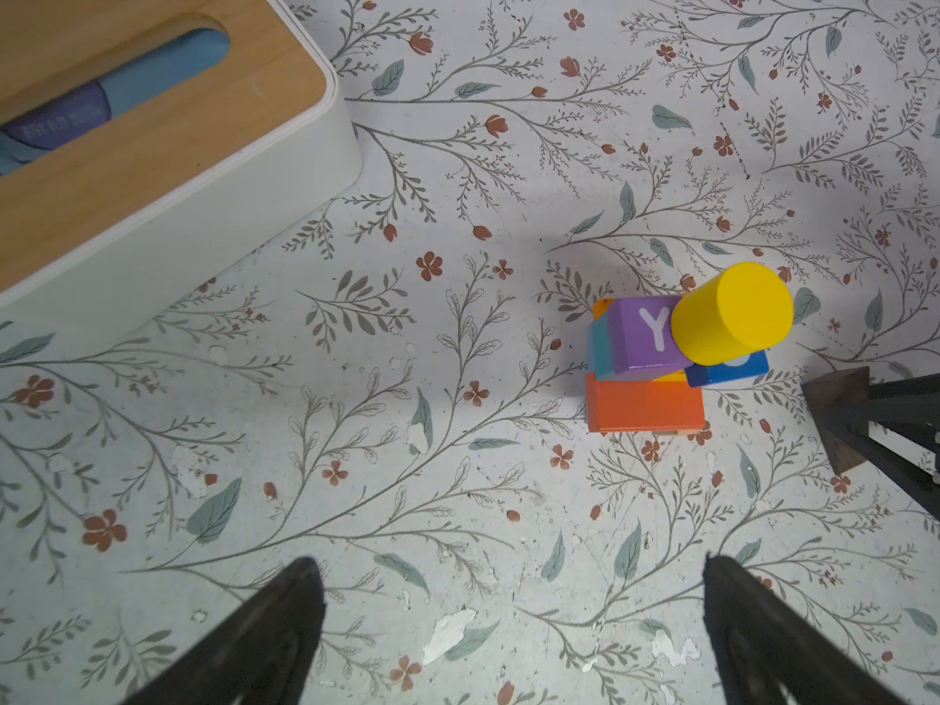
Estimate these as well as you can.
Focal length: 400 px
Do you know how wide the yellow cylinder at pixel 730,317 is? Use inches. 1.1 inches.
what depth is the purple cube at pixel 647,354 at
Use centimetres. 16.5 centimetres.
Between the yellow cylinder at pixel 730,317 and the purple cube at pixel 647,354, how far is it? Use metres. 0.036 metres.
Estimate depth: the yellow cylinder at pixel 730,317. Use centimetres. 13.8 centimetres.
